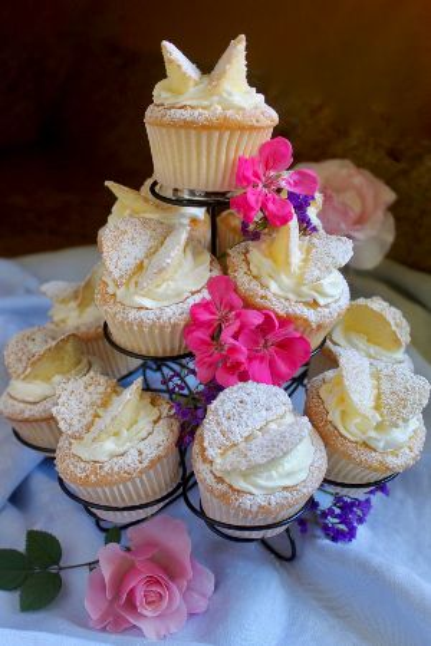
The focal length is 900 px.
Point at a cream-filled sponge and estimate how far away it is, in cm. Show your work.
Pixel: (256, 457)
Opposite edges: (252, 382), (259, 523)
Span in pixels = √((259 - 252)² + (523 - 382)²) = 141 px
Real span ≈ 7.0 cm
Distance = focal length × real span / span in pixels = 900 × 7.0 / 141 = 44.7 cm
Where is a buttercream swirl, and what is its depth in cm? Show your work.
Pixel: (209, 96)
Opposite edges: (153, 94), (263, 99)
Span in pixels = √((263 - 153)² + (99 - 94)²) = 110 px
Real span ≈ 5.7 cm
Distance = focal length × real span / span in pixels = 900 × 5.7 / 110 = 46.6 cm
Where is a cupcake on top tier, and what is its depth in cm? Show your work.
Pixel: (206, 121)
Opposite edges: (186, 188), (239, 36)
Span in pixels = √((239 - 186)² + (188 - 36)²) = 161 px
Real span ≈ 8.4 cm
Distance = focal length × real span / span in pixels = 900 × 8.4 / 161 = 47.0 cm
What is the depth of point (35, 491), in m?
0.579
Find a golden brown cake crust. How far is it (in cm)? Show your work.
Pixel: (359, 448)
Opposite edges: (305, 408), (411, 465)
Span in pixels = √((411 - 305)² + (465 - 408)²) = 120 px
Real span ≈ 6.5 cm
Distance = focal length × real span / span in pixels = 900 × 6.5 / 120 = 48.8 cm
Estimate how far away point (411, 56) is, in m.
0.674
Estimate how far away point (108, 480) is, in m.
0.472
